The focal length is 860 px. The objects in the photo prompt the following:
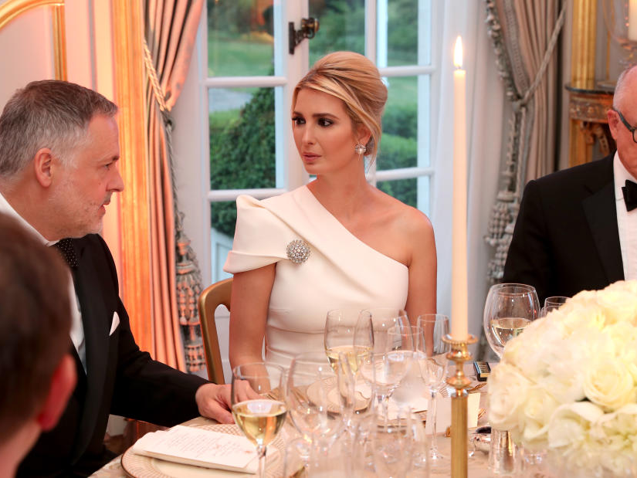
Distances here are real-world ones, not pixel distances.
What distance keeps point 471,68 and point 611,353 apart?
344 cm

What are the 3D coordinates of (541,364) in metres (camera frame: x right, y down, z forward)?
(0.31, 0.17, 1.17)

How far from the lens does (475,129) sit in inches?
175

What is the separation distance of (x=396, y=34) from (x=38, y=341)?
3.95 meters

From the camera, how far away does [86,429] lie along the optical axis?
1991mm

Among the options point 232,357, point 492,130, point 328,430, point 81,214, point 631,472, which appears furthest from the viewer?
point 492,130

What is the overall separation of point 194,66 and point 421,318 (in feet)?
8.31

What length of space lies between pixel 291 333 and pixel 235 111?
5.68ft

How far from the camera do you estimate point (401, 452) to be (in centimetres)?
124

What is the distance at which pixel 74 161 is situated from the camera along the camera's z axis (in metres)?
2.10

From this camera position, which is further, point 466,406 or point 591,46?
point 591,46

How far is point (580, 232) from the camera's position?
2.79 m

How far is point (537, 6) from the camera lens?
14.1 ft

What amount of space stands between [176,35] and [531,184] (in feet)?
5.51

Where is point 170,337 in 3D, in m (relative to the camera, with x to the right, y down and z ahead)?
(-0.65, 0.43, 3.74)

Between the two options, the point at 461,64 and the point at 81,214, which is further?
the point at 81,214

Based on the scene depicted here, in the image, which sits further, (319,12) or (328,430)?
(319,12)

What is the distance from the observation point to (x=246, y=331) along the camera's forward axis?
2578mm

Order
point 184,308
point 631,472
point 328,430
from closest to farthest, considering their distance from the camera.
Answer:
point 631,472 < point 328,430 < point 184,308

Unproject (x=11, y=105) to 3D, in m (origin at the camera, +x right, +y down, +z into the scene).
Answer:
(-0.74, -0.32, 2.08)

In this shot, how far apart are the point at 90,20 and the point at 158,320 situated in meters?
1.27

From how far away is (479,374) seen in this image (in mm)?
2025

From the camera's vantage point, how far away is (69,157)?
6.85 ft
